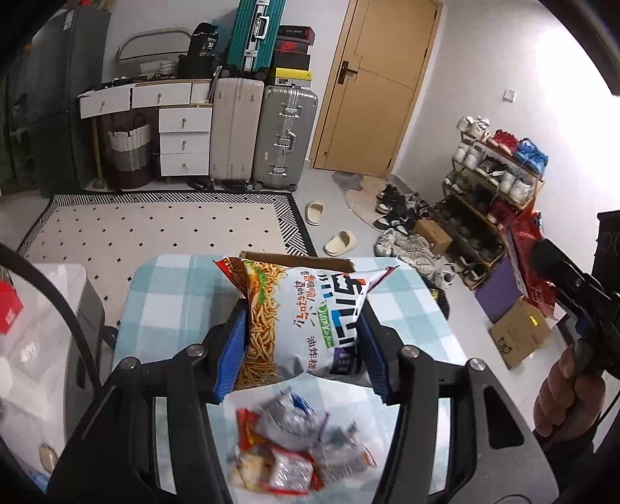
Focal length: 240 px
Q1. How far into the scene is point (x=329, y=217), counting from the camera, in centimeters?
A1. 199.7 cm

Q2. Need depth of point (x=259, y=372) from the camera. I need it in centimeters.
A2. 9.8 cm

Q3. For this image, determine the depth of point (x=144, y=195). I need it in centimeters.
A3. 166.1 cm

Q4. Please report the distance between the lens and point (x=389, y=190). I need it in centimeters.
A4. 261.2 cm

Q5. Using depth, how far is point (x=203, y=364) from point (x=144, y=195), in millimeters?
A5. 2109 mm

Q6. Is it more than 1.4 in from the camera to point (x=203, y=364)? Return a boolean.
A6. True

